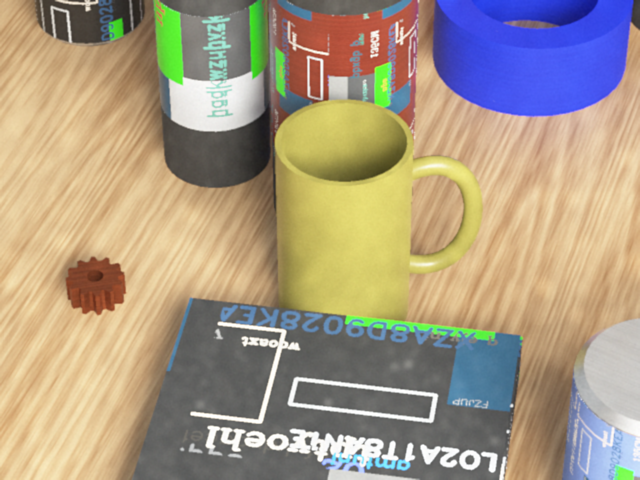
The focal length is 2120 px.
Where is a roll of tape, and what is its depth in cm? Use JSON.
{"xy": [530, 56], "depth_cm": 118.9}
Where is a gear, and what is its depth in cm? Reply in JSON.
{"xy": [96, 285], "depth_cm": 109.0}
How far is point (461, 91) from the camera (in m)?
1.228
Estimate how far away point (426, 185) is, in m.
1.171
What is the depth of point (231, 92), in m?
1.128
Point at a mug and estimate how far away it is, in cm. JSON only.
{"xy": [356, 221], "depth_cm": 101.5}
